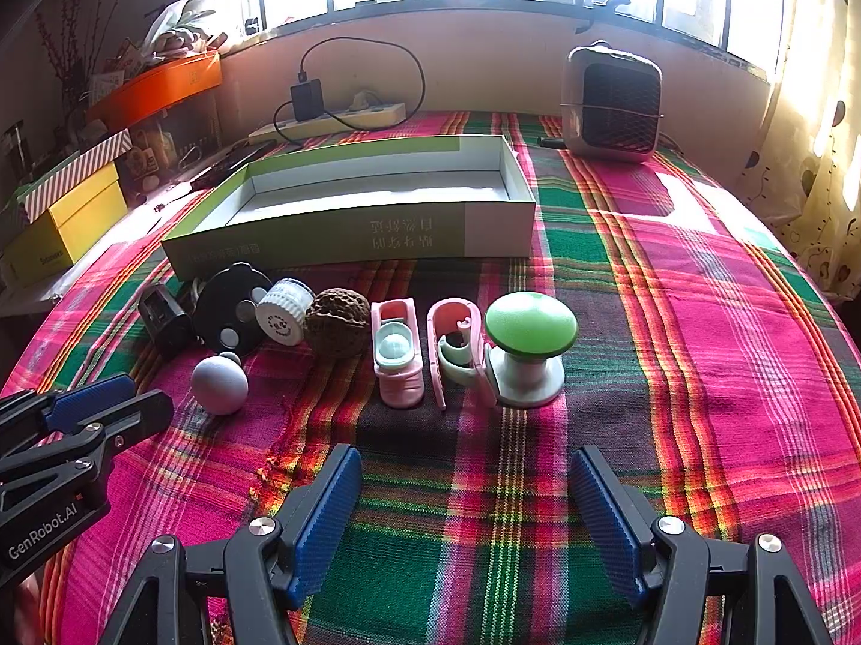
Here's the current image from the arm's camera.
Input: Compared with the green-capped knob at (530, 325), does the small heater at (610, 89) need the focus ring turned more toward minimum focus?
Output: no
Input: If something struck the small heater at (610, 89) on its left as seen in the photo, would the small heater at (610, 89) move toward the edge or the middle of the frame?
Output: the edge
